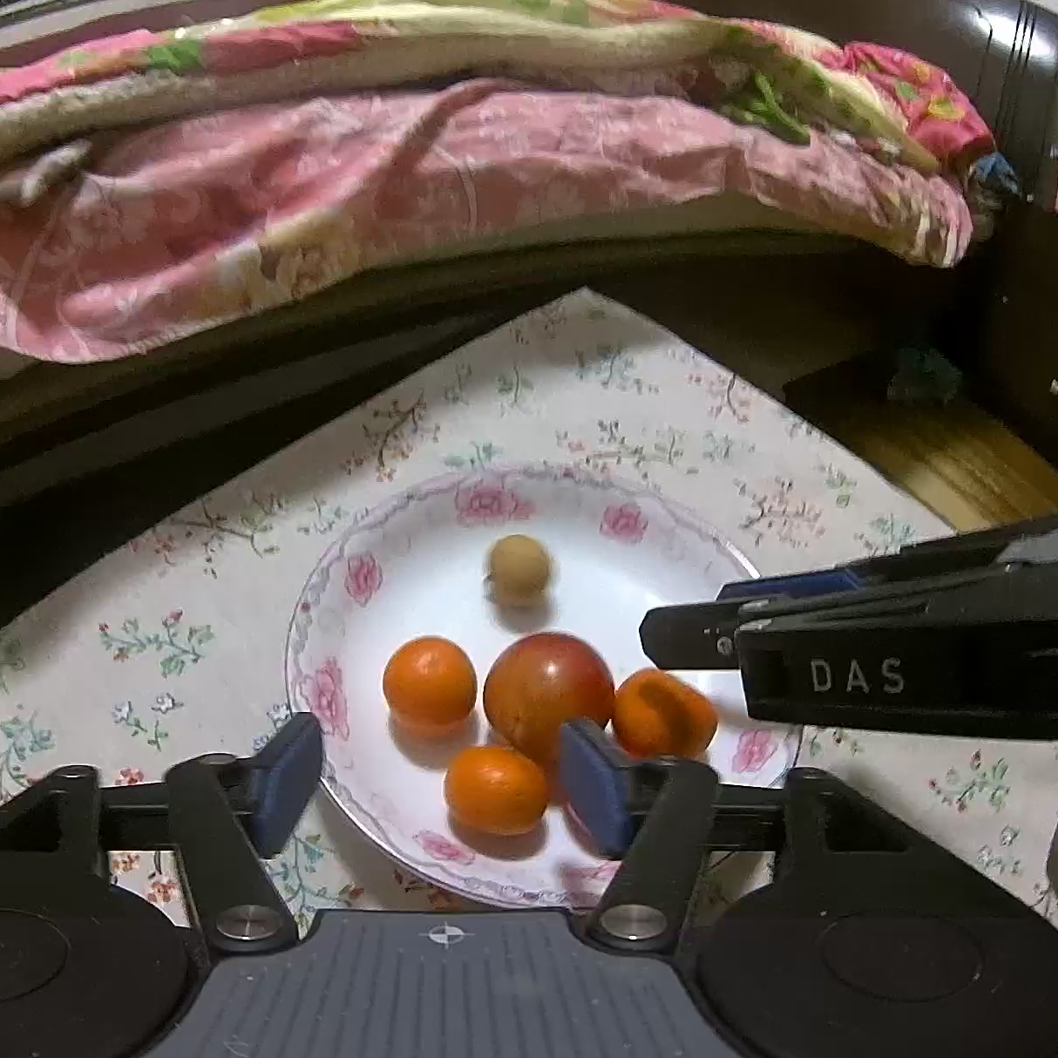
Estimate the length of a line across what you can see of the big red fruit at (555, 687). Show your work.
Physical size ≈ 4.2 cm
Edges: (499, 737), (596, 652)
Apparent size = √((596 - 499)² + (737 - 652)²) = 129 px
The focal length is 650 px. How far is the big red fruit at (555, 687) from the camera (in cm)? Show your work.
Distance = focal length · physical size / apparent size = 650 · 4.2 / 129 = 21.2 cm
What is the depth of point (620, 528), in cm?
27.3
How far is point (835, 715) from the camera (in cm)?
10.1
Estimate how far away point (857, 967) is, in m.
0.043
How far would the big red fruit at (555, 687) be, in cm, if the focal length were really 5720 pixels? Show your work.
Distance = focal length · physical size / apparent size = 5720 · 4.2 / 129 = 186.2 cm
